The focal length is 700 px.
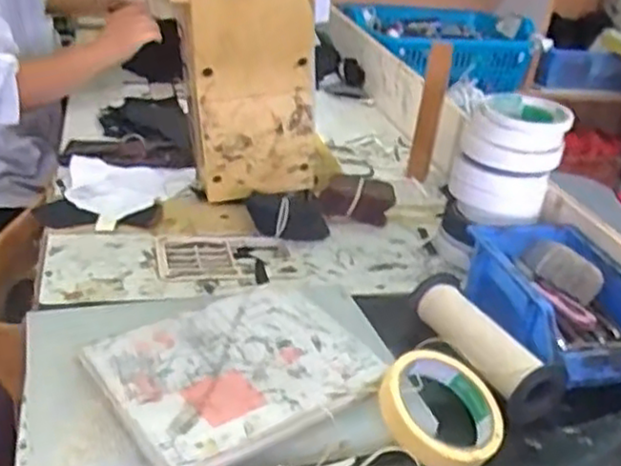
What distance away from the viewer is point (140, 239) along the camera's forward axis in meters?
0.769

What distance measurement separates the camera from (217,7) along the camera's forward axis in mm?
699

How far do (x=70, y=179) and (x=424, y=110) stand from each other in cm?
49.0

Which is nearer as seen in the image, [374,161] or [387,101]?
[374,161]

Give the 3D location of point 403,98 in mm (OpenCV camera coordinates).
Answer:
(167, -244, 1273)

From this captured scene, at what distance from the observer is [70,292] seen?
0.663 metres

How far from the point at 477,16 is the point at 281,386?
2.535m

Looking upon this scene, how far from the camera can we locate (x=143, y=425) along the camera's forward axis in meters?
0.482

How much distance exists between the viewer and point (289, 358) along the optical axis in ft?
1.865

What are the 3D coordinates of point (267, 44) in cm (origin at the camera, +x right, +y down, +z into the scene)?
(-4.7, -20.8, 76.6)

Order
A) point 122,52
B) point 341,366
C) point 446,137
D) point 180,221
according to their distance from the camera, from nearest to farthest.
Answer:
1. point 341,366
2. point 180,221
3. point 446,137
4. point 122,52

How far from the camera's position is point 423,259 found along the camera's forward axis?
32.19 inches

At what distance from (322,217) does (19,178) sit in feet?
2.083

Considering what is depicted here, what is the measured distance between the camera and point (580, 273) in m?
0.665

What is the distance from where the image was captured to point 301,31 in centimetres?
76.8

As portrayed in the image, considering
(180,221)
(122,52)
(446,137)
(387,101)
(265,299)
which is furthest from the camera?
(387,101)

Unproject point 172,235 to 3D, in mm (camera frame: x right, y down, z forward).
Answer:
(-156, 3, 784)

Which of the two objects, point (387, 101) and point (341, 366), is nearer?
point (341, 366)

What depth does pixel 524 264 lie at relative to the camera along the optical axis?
2.400 feet

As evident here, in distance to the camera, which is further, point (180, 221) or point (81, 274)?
point (180, 221)

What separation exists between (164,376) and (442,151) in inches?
26.12

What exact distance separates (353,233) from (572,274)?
0.267 meters

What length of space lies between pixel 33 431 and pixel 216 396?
0.136 m
